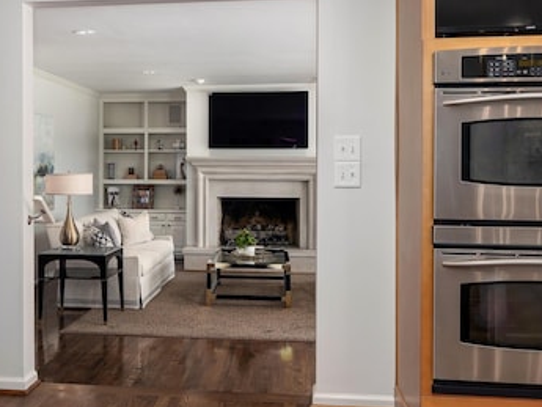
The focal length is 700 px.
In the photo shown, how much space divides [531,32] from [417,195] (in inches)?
31.0

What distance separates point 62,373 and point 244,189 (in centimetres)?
553

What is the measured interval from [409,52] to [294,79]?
5888 millimetres

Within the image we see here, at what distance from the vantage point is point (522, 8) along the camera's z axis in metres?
2.92

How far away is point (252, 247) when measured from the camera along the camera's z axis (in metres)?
7.23

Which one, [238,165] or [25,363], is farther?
[238,165]

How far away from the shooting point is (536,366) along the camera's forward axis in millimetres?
2934

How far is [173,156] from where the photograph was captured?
34.4 ft

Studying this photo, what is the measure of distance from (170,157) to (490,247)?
26.2 feet

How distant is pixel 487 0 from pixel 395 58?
629 millimetres

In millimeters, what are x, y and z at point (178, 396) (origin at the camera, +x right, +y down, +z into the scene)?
(-483, 1000, 3640)

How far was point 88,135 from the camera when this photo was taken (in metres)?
9.94

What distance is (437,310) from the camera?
293 cm

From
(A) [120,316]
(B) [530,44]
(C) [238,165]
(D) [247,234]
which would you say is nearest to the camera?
(B) [530,44]

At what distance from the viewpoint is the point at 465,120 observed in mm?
2885

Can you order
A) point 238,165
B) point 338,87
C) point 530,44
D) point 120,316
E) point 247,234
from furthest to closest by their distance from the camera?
point 238,165 > point 247,234 > point 120,316 > point 338,87 > point 530,44

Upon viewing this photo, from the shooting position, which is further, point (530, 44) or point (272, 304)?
point (272, 304)

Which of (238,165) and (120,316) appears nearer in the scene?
(120,316)

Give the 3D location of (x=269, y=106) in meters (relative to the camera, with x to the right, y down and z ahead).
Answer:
(-0.03, -1.30, 9.36)

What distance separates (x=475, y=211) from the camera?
114 inches

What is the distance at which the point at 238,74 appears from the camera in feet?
27.5

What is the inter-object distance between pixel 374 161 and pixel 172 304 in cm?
363

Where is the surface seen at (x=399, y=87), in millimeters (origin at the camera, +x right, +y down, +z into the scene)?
(604, -554, 3408)
